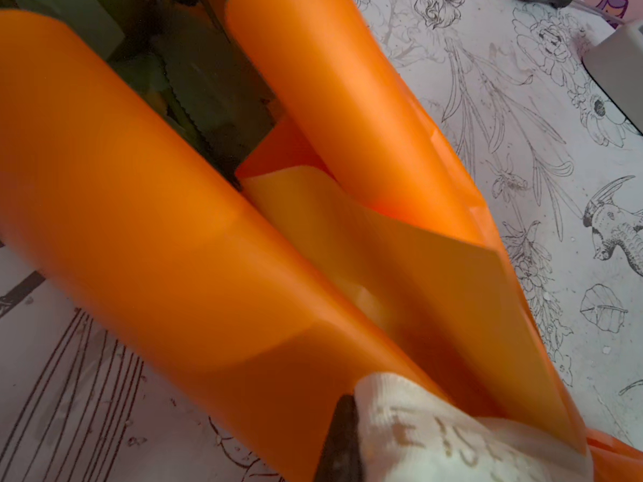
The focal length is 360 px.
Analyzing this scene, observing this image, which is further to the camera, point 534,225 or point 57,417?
point 534,225

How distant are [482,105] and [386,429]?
0.279 m

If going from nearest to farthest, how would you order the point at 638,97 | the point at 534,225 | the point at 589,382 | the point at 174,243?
the point at 174,243 < the point at 589,382 < the point at 534,225 < the point at 638,97

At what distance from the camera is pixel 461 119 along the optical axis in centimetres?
27.0

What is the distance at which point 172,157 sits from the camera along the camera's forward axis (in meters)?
0.090

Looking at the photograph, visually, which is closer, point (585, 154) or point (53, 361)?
point (53, 361)

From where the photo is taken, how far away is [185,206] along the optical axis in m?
0.089

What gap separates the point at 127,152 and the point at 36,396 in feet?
0.375

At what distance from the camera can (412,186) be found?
0.084 m

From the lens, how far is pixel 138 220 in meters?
0.090

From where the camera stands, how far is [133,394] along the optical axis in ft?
0.524

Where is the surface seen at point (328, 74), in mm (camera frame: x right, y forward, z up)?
(2, 77, 34)

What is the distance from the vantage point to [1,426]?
0.482 feet

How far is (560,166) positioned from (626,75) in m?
0.151

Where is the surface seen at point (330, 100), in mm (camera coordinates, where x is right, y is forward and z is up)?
(2, 79, 29)

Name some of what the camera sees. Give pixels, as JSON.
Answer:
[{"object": "cream printed ribbon", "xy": [466, 460]}]

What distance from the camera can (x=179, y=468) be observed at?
0.514ft

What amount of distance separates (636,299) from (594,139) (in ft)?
0.475
